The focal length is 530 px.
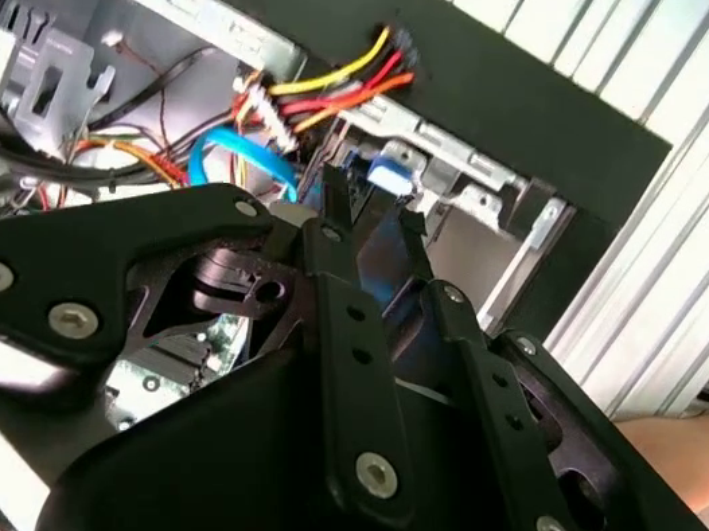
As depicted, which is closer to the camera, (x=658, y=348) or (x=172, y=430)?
(x=172, y=430)

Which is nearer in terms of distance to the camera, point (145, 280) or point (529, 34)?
point (145, 280)

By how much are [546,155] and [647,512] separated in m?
0.131

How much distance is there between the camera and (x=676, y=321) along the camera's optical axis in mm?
421

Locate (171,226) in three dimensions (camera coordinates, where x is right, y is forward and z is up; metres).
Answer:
(-0.033, 0.093, 0.007)

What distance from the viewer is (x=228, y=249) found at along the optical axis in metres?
0.104

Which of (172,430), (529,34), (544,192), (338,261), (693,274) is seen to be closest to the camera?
(172,430)

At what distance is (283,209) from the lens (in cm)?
12.8

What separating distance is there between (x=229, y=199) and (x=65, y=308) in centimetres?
4.9

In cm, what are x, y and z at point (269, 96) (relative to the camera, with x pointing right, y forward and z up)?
(-2.7, 16.8, 5.4)

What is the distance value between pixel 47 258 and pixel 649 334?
0.446m

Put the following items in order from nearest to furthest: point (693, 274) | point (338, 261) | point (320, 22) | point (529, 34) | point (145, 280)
1. point (145, 280)
2. point (338, 261)
3. point (320, 22)
4. point (529, 34)
5. point (693, 274)

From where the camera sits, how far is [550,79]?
0.183 meters

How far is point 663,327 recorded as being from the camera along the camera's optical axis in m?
0.422

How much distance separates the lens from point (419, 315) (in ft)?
0.435

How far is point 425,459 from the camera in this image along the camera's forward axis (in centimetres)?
8.0

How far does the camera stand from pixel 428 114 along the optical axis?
18.1 cm

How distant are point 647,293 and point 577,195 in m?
0.262

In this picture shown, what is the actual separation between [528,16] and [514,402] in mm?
320

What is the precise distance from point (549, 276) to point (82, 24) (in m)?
0.282

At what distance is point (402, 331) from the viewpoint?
12.8 centimetres

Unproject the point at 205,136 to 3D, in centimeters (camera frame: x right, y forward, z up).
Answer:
(-6.1, 21.3, 5.3)

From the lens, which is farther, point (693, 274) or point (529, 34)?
point (693, 274)
